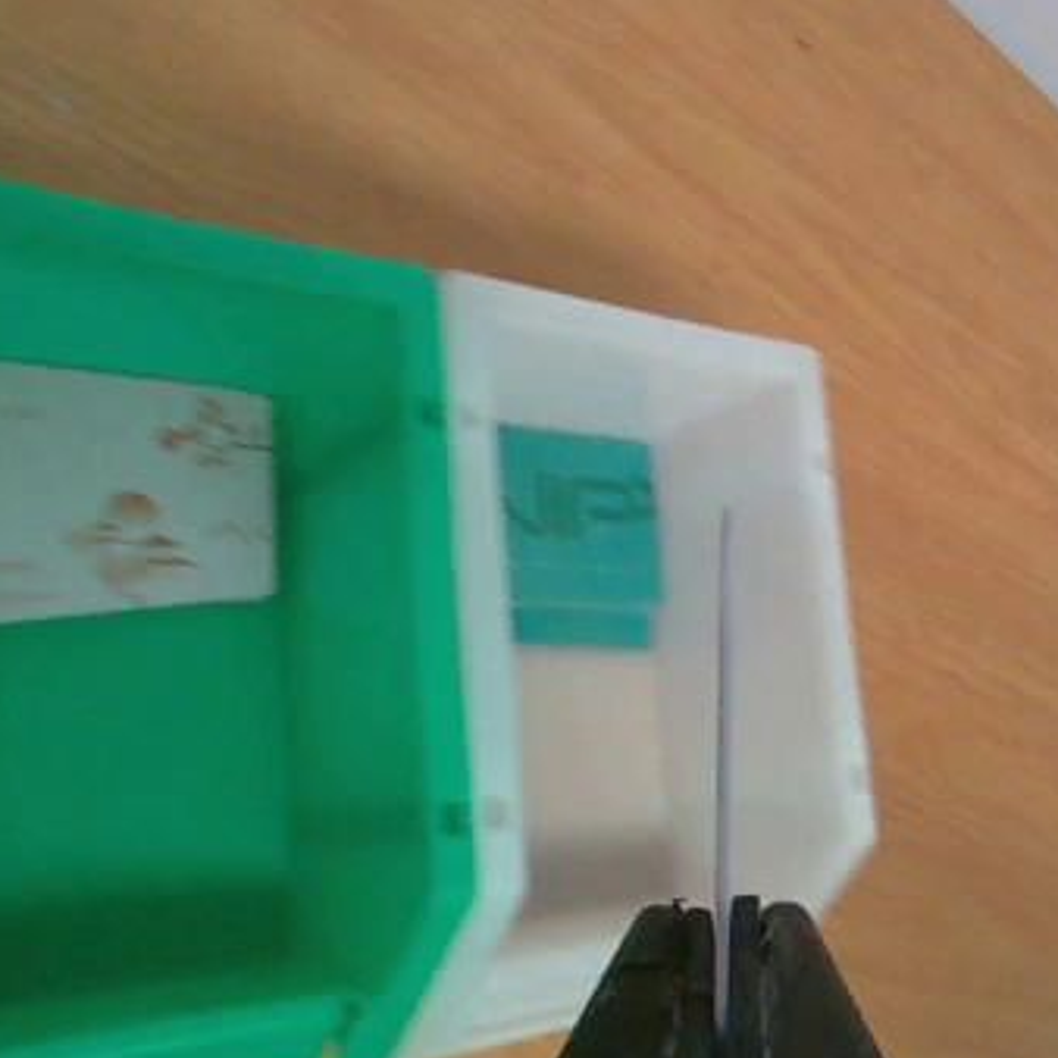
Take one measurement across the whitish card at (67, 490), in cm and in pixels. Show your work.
Physical size ≈ 5.9 cm
Edge pixels: (67, 370), (67, 618)
Size in the image = 618 − 370 = 248 px
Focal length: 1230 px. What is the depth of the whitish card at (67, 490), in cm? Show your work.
Distance = focal length × physical size ÷ size in the image = 1230 × 5.9 ÷ 248 = 29.3 cm
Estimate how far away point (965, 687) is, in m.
0.488
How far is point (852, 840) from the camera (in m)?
0.328
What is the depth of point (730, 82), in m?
0.476
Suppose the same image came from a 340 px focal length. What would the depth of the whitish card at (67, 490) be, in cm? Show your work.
Distance = focal length × physical size ÷ size in the image = 340 × 5.9 ÷ 248 = 8.1 cm
